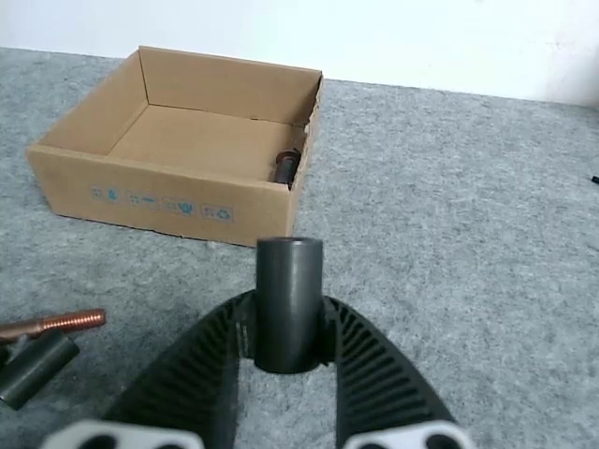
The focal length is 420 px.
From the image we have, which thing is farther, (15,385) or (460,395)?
(460,395)

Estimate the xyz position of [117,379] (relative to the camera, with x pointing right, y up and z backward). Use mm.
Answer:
(-90, -73, -199)

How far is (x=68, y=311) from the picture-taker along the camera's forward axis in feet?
0.730

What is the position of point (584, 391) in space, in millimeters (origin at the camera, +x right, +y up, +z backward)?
(137, -83, -211)

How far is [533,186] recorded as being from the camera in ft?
1.080

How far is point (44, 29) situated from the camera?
42.5cm

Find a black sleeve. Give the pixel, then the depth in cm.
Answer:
(288, 299), 11.5 cm

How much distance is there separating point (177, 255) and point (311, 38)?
0.266m

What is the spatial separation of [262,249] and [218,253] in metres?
0.145

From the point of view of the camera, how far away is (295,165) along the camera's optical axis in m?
0.299

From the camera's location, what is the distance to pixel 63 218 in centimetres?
26.8

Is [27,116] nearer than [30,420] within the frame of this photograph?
No

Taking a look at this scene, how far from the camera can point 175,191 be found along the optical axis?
0.238 m

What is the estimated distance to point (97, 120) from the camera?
0.297m

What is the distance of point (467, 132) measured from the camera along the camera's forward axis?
0.379 metres

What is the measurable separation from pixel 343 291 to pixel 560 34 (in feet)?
1.119

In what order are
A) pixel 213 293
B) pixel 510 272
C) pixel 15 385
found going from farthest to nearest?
1. pixel 510 272
2. pixel 213 293
3. pixel 15 385

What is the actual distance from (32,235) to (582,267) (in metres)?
0.344
